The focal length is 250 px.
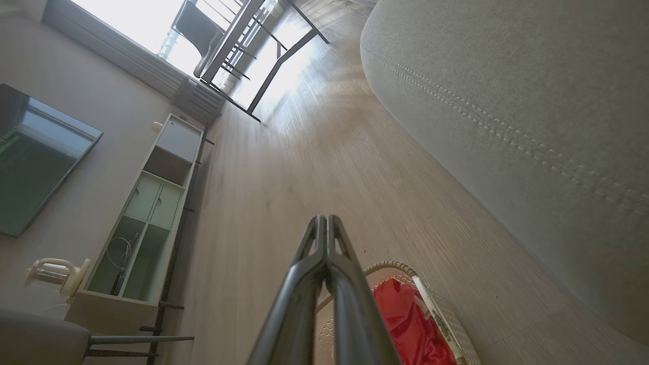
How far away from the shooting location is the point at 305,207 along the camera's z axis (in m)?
0.950

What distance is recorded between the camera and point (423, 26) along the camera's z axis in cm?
29.0

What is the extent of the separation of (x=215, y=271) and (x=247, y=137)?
3.354 feet

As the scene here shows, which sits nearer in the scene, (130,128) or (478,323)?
(478,323)

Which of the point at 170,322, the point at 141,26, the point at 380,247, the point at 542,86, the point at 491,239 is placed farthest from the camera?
the point at 141,26

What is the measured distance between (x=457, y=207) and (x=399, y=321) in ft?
0.874

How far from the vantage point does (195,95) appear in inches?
130.44

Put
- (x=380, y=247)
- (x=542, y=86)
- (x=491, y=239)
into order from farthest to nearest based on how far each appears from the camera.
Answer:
(x=380, y=247) > (x=491, y=239) > (x=542, y=86)

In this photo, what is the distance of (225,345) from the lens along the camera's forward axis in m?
0.947

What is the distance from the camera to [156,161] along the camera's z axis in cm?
212.5

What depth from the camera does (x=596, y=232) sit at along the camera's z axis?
156mm

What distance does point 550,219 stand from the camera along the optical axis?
19.0cm

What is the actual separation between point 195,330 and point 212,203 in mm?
901

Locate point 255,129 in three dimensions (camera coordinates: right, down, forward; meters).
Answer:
(-0.508, -0.391, 1.870)

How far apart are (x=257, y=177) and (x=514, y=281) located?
126.9 cm

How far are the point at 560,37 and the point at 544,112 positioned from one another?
52 mm

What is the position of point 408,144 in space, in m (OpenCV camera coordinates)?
(0.239, -0.103, 0.705)

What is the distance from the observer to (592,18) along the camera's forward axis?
14.8cm

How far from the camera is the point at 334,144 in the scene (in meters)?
0.990

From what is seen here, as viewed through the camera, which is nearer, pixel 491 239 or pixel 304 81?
pixel 491 239

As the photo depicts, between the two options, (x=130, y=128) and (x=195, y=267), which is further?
(x=130, y=128)

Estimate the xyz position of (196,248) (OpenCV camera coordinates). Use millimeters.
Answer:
(-872, 460, 1706)

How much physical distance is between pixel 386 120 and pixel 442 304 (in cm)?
58.5
